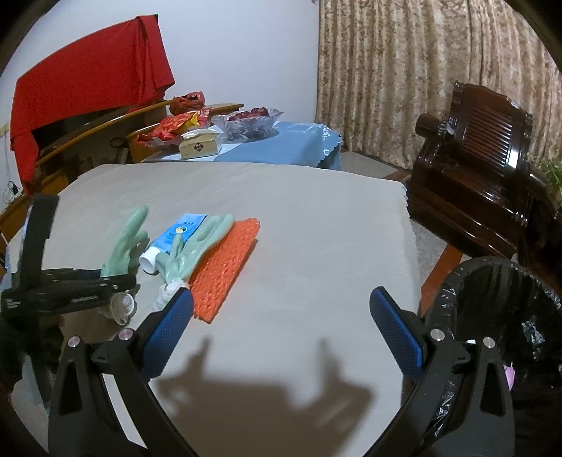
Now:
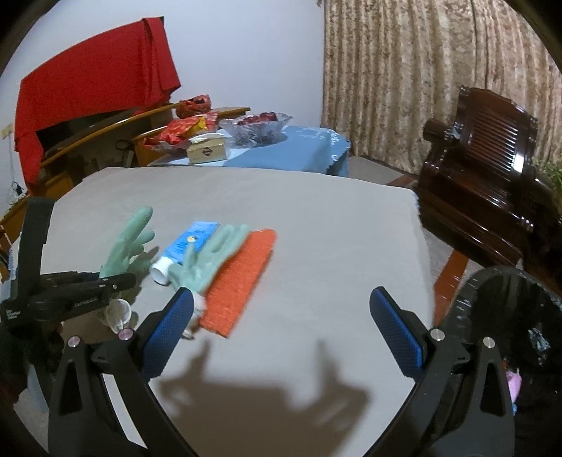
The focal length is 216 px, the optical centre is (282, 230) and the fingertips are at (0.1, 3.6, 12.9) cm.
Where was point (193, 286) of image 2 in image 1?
[178, 274]
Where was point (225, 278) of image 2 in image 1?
[209, 266]
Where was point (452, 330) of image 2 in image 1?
[438, 319]
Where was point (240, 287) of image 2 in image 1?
[223, 274]
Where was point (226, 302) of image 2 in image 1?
[209, 288]
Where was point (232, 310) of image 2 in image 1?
[214, 296]
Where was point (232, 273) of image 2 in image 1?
[216, 261]
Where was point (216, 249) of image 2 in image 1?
[202, 238]
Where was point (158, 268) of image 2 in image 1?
[146, 257]
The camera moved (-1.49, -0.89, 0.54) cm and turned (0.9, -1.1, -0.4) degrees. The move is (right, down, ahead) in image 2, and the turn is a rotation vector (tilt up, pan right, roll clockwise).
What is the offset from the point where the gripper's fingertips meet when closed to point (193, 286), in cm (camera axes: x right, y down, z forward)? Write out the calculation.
In image 1: (178, 274)
Lens distortion: too large to triangulate
Depth ~ 19.4 cm
Right of the camera ~ -8.7 cm
Down from the camera ~ 5.5 cm
From the fingertips = (right, down, depth) - fingertips = (-8.7, 5.5, 19.4) - (0.1, 3.6, 12.9) = (-8.8, 1.9, 6.5) cm
Between the fingers? no
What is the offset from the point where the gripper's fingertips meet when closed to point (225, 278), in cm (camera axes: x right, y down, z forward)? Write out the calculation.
In image 1: (209, 266)
Lens distortion: too large to triangulate
Depth ~ 22.0 cm
Right of the camera ~ -6.0 cm
Down from the camera ~ 5.1 cm
From the fingertips = (right, down, depth) - fingertips = (-6.0, 5.1, 22.0) - (0.1, 3.6, 12.9) = (-6.1, 1.5, 9.1) cm
Between the fingers? no
